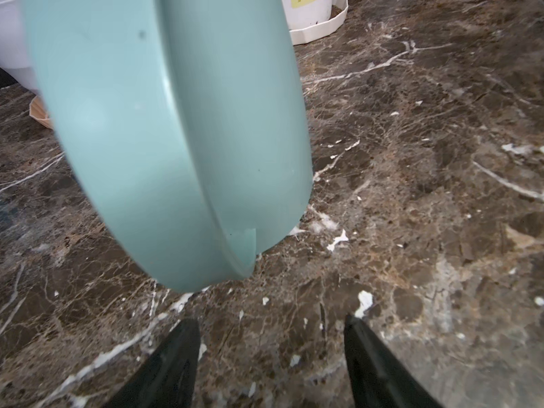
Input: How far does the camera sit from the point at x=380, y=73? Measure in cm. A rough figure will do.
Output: 26 centimeters.
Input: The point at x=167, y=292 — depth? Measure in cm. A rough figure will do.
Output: 16 centimeters.
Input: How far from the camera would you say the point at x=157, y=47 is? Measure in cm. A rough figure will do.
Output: 4 centimeters.
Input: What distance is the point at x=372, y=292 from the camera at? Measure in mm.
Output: 140 millimeters.
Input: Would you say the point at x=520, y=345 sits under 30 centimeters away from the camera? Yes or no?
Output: Yes.
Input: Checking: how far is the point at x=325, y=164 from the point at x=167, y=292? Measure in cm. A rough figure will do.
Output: 15 centimeters.
